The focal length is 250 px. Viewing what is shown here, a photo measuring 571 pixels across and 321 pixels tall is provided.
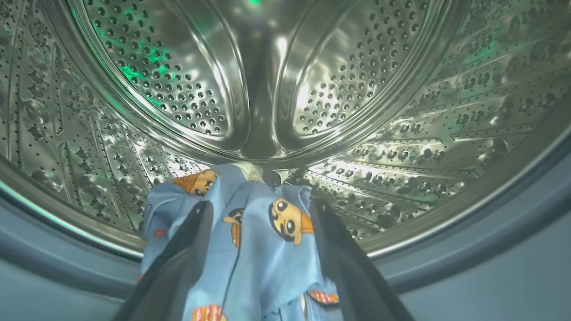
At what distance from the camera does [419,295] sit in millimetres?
157

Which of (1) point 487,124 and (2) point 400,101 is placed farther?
(2) point 400,101

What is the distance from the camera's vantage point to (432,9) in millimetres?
357

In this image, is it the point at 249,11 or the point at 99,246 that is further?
the point at 249,11

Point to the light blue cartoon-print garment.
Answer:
[253,269]

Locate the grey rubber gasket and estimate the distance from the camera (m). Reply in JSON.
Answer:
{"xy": [506, 279], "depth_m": 0.136}

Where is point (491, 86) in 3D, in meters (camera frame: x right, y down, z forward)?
(0.226, -0.081, 0.287)

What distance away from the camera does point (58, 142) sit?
26.2 centimetres

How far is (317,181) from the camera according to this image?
424 mm

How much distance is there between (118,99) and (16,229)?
12.56 inches

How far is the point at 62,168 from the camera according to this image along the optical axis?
25.4 centimetres

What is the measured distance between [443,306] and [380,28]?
1.169ft

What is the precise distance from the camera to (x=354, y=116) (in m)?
0.443

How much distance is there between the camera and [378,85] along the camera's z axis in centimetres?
42.0

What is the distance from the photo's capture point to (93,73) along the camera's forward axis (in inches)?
13.77

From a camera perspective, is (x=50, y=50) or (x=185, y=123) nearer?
(x=50, y=50)

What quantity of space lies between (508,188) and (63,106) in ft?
1.412

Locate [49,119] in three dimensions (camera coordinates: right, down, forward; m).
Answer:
(-0.265, -0.046, 0.261)

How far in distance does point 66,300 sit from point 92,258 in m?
0.029
